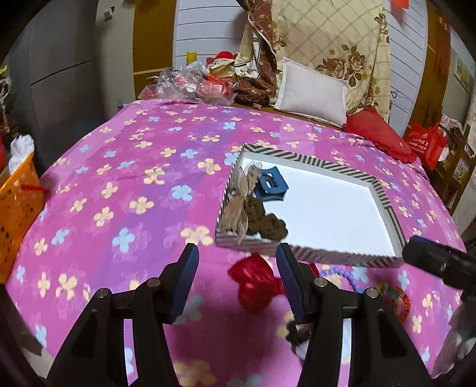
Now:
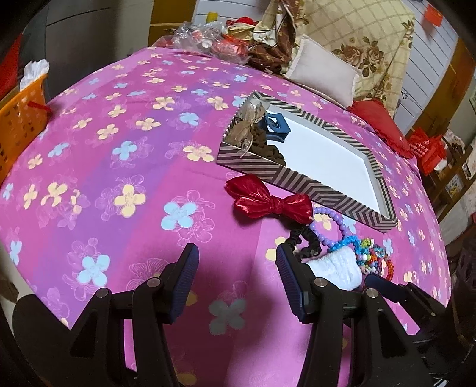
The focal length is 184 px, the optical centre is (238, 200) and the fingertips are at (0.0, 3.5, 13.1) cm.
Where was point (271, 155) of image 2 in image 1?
[271, 228]
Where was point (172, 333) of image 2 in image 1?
out of view
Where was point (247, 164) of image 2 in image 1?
[247, 245]
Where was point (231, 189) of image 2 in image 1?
[234, 278]
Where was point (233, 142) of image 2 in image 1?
[228, 228]
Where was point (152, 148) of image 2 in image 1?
[149, 236]
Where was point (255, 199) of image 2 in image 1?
[259, 284]
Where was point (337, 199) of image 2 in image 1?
[345, 258]
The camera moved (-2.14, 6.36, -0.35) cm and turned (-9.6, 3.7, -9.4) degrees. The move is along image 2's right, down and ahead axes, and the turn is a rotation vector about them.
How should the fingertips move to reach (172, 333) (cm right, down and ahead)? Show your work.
Match in image 1: out of view, so can't triangulate
Estimated depth ≈ 12.1 cm
Right of the camera ≈ -5.7 cm
Down from the camera ≈ 11.6 cm
From the fingertips = (right, down, depth) − fingertips = (-5.7, 11.6, 12.1) − (0.0, 3.5, 13.1) = (-5.7, 8.1, -1.0) cm
If I closed now, would that point be between the fingertips? no
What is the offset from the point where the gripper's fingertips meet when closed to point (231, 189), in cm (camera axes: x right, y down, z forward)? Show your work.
Match in image 1: (234, 278)
Lens distortion: too large to triangulate
Estimated depth ≈ 21.3 cm
Right of the camera = (x − centre x) × depth ÷ focal length = (231 − 238) × 21.3 ÷ 184 = -0.8 cm
Down from the camera = (y − centre y) × depth ÷ focal length = (189 − 200) × 21.3 ÷ 184 = -1.3 cm
From the fingertips = (right, down, depth) − fingertips = (-0.8, -1.3, 21.3) − (0.0, 3.5, 13.1) = (-0.8, -4.8, 8.2) cm
If I closed now, would that point be between the fingertips? no
